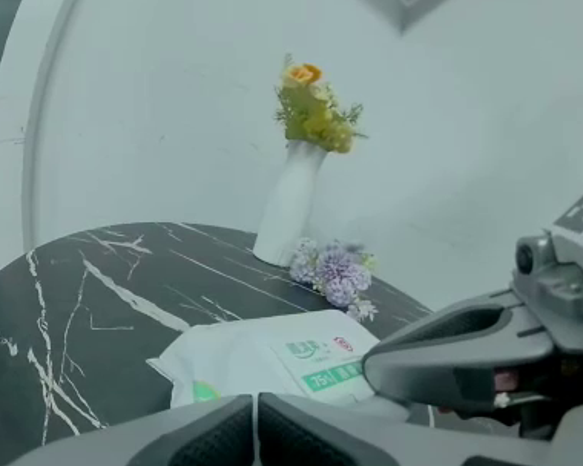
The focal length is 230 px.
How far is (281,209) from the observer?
17.70 inches

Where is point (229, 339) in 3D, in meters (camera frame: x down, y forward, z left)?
(0.063, 0.124, 0.036)

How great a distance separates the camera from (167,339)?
16.3 centimetres

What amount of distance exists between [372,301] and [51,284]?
19.90 inches

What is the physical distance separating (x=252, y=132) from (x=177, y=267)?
0.46m

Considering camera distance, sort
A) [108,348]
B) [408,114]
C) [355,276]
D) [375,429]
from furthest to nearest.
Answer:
[408,114]
[355,276]
[108,348]
[375,429]

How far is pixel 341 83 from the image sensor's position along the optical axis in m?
0.71

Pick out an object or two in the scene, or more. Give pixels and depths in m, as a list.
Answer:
- pack (273, 354): 0.121 m

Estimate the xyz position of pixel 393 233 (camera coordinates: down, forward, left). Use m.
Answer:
(-0.005, 0.697, -0.309)

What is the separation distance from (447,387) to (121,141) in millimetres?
662

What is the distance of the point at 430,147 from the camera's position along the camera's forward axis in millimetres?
645

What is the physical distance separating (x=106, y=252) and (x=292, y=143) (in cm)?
36.9

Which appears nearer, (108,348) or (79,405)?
(79,405)

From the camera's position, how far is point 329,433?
0.06m

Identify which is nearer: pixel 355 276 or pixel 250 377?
pixel 250 377

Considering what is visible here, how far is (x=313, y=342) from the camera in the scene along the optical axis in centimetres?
13.9

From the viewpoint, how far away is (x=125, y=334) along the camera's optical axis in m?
0.15

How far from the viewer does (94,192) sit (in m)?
0.45
